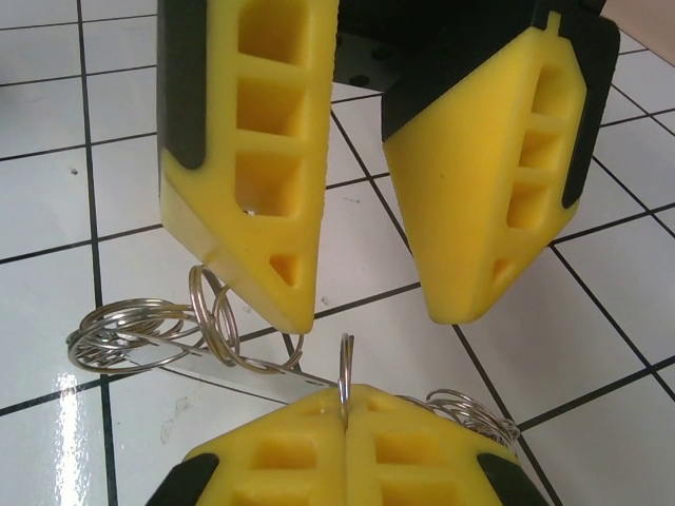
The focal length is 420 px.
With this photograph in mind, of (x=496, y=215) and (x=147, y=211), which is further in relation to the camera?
(x=147, y=211)

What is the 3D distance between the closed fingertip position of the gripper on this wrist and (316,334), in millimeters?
155

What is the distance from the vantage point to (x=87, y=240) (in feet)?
0.90

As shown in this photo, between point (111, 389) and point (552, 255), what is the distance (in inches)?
11.49

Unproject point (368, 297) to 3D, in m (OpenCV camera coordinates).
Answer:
(0.020, 0.026, 0.264)

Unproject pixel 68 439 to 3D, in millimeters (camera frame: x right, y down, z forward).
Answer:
(-134, 90, 205)

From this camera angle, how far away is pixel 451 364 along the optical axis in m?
0.24

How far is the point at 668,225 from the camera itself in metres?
0.32

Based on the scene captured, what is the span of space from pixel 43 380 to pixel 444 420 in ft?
0.76

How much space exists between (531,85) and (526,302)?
0.713ft

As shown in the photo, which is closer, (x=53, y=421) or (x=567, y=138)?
(x=567, y=138)

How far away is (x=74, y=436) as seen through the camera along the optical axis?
20.6cm

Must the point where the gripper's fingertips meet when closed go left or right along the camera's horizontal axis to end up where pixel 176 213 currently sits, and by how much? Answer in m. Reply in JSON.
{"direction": "left", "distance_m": 0.029}

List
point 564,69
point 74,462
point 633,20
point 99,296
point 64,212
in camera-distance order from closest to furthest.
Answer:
1. point 564,69
2. point 74,462
3. point 99,296
4. point 64,212
5. point 633,20

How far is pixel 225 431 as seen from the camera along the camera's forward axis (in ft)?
0.70

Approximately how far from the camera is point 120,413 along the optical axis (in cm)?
21.3

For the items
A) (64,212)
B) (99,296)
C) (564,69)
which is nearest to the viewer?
(564,69)

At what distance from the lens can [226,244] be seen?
67 mm

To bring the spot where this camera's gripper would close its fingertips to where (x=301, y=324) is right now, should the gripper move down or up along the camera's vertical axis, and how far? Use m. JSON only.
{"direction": "up", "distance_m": 0.022}

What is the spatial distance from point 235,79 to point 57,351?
233 mm

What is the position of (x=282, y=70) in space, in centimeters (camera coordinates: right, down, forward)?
(-0.9, -2.9, 6.4)

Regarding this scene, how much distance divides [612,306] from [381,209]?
16.8cm

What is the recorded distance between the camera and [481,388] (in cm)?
23.5

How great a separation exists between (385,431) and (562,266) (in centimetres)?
26.6

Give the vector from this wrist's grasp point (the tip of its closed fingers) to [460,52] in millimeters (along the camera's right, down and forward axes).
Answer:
(27, -83, 4)

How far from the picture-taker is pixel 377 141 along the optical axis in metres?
0.35
